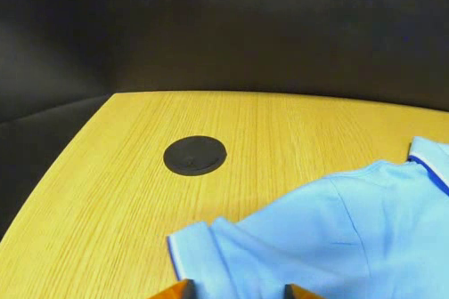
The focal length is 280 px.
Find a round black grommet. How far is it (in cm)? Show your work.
Position in the image: (194, 156)
Edge pixels: (163, 159), (225, 152)
Size in pixels = sqrt((225 - 163)^2 + (159 - 152)^2) = 62 px
Real size ≈ 5.6 cm
Distance = focal length * real size / size in pixels = 280 * 5.6 / 62 = 25.3 cm
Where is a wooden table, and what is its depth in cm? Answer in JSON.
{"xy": [93, 207], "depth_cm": 20.3}
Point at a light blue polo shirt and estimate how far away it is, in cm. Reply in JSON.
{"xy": [431, 270], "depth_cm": 15.4}
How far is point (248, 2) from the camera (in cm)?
23.4
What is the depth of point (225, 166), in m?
0.237
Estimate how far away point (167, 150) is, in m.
0.252
